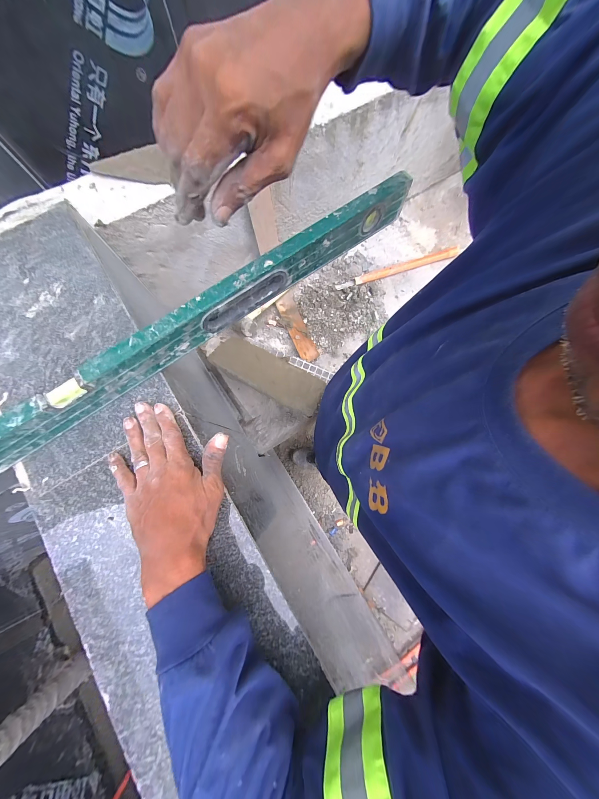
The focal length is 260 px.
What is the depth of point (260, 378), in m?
0.69
